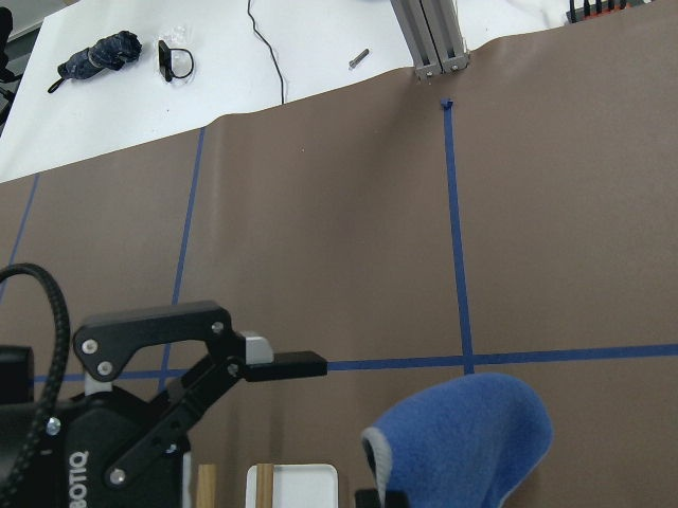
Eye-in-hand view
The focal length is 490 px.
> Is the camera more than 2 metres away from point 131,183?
No.
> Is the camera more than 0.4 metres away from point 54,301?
No.
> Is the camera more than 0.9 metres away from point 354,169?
No.
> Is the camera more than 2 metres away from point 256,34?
No.
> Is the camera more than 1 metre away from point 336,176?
No.
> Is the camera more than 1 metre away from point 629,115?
No.
